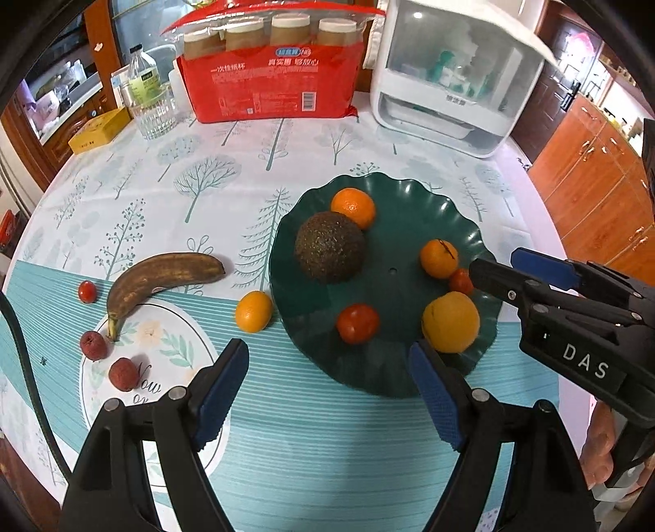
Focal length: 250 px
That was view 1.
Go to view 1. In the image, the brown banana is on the left.
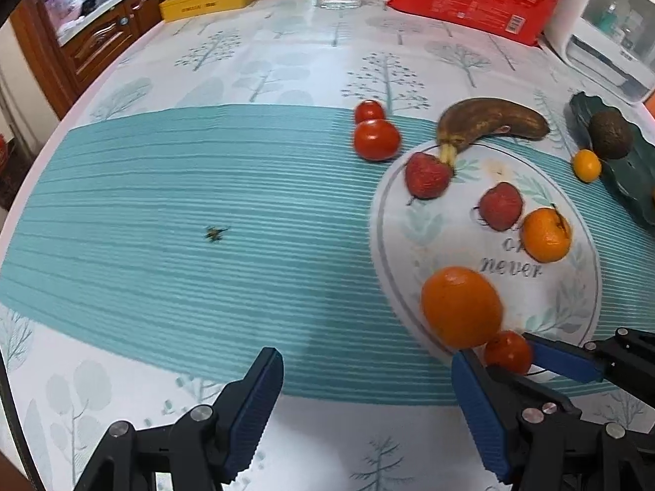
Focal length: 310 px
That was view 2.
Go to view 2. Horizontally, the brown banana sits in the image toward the right.
